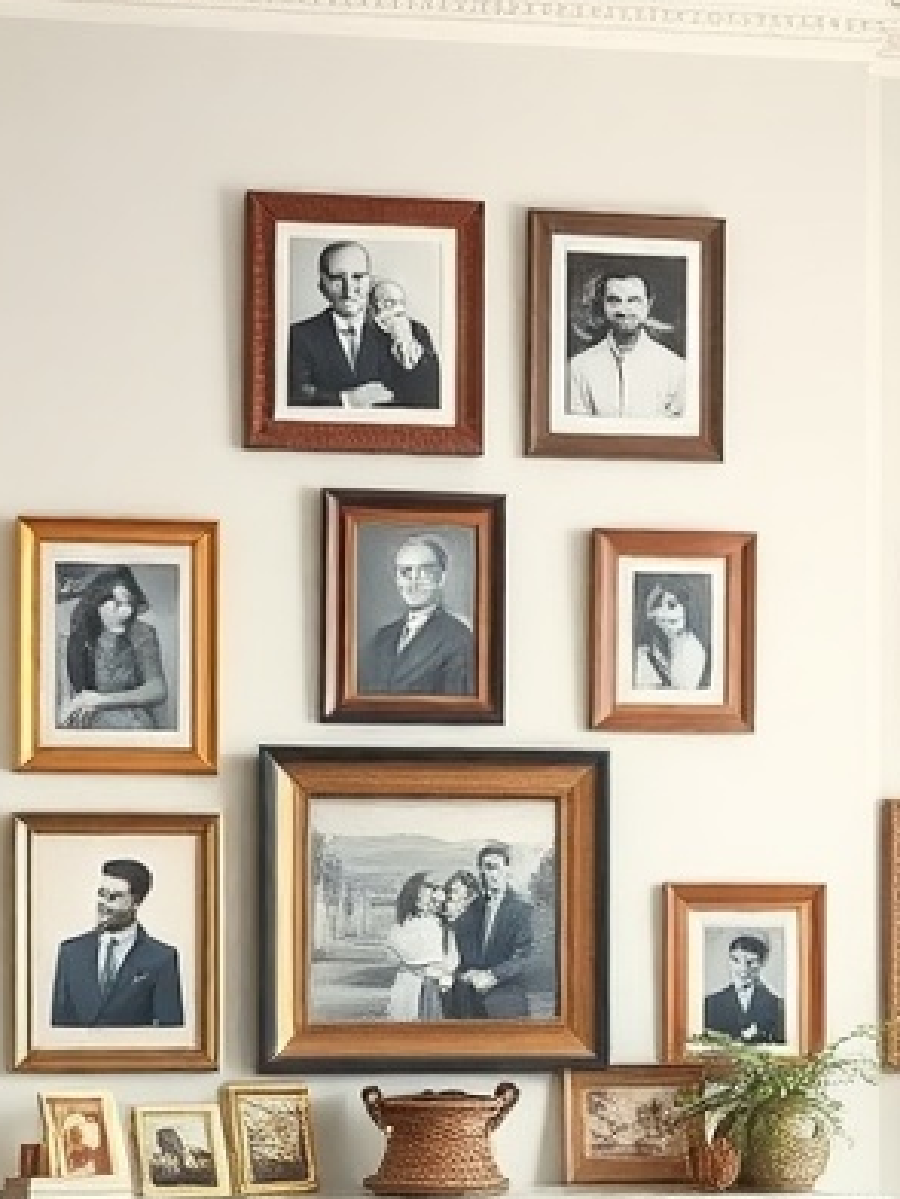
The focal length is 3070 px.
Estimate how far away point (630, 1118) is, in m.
6.656
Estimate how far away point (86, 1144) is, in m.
6.316
